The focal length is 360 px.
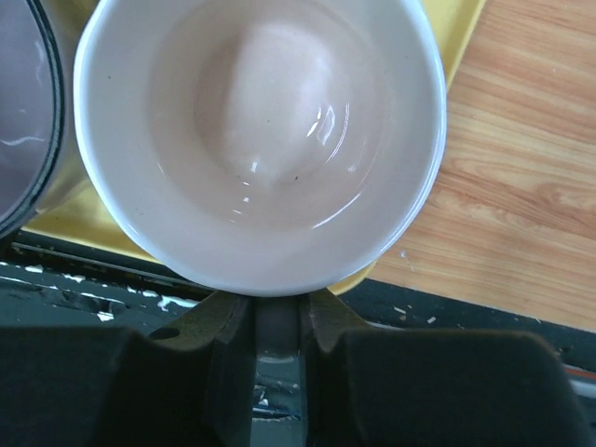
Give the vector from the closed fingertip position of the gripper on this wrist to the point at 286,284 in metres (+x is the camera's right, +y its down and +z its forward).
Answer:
(0.004, -0.001, -0.045)

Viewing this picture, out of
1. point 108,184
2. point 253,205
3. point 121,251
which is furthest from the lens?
point 121,251

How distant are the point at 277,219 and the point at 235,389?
70 mm

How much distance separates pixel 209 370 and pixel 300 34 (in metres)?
0.12

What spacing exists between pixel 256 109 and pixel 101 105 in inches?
2.53

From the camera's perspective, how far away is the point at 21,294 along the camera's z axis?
7.39 inches

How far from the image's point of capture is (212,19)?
0.12m

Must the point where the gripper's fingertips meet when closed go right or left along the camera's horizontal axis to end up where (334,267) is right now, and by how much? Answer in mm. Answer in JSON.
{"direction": "right", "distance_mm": 18}

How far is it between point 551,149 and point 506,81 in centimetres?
4.7

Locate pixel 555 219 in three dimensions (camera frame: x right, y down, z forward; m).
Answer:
(0.149, -0.001, 0.205)

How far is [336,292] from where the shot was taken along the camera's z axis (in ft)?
0.62

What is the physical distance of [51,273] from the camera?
186mm

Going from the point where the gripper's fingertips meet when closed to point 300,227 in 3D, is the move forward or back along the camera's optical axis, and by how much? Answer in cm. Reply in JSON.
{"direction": "back", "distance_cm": 2.3}

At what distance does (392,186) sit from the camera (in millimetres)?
112

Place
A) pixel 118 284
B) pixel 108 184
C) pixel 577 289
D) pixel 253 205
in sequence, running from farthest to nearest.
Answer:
1. pixel 577 289
2. pixel 118 284
3. pixel 253 205
4. pixel 108 184

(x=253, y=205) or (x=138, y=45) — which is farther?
(x=253, y=205)

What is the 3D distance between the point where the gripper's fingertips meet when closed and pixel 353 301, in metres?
0.08

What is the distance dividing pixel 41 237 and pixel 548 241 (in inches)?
10.97

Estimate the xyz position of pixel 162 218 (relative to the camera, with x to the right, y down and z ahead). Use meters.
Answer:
(-0.039, -0.001, 0.106)

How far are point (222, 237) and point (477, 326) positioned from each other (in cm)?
18.9

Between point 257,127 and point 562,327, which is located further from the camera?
point 562,327

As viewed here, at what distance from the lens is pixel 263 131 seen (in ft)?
0.48

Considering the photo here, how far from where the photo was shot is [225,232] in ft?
0.39

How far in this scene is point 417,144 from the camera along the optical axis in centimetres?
10.6

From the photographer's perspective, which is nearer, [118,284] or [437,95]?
[437,95]

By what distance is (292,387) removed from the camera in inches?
8.78

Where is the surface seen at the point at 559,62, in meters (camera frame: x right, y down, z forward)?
(0.131, -0.079, 0.178)
